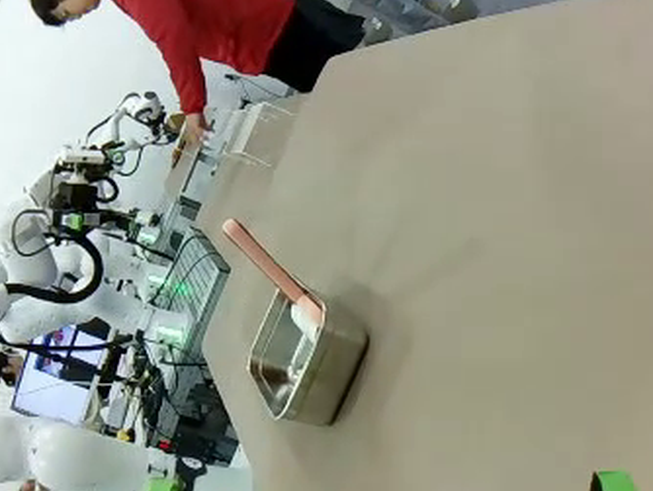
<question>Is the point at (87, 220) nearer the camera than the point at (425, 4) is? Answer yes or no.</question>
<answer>yes</answer>
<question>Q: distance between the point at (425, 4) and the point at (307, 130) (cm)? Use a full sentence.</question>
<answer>The point at (425, 4) and the point at (307, 130) sit about 226.6 centimetres from each other.</answer>
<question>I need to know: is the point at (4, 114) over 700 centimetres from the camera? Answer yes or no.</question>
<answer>no</answer>
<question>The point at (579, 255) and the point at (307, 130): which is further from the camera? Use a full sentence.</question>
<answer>Depth comparison of the point at (579, 255) and the point at (307, 130): the farther is the point at (307, 130).</answer>
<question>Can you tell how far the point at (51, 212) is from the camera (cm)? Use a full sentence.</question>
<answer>Measured from the camera, the point at (51, 212) is 118.7 centimetres away.</answer>
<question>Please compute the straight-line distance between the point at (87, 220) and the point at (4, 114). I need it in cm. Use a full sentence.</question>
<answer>The point at (87, 220) and the point at (4, 114) sit about 364.3 centimetres from each other.</answer>
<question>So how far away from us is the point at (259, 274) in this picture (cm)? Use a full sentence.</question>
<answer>Looking through the camera, the point at (259, 274) is about 113.4 centimetres away.</answer>
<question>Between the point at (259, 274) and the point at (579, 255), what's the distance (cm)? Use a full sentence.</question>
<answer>The estimated distance from the point at (579, 255) to the point at (259, 274) is 73.1 centimetres.</answer>
